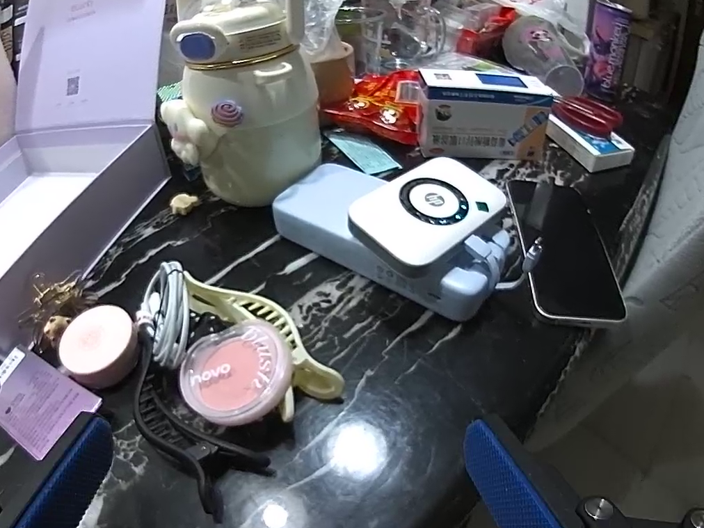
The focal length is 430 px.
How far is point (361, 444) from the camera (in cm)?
19.7
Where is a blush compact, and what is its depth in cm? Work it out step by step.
Position in the image: (236, 374)
Endpoints: (182, 398), (290, 354)
Size in pixels = sqrt((290 - 182)^2 + (398 - 354)^2) = 117 px
Real size: about 5.6 cm
Depth = focal length * real size / size in pixels = 430 * 5.6 / 117 = 20.6 cm
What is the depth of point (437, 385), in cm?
21.3
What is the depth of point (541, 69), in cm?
43.3
